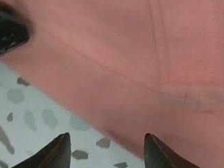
- What's the sideways correction so the jaws line up with the pink hem at 193,21? No need to be exact.
- Right 4cm
- The pink hem at 193,21: how far in front of the fingers, along the direction the hand points? No need to be exact.
- 4cm
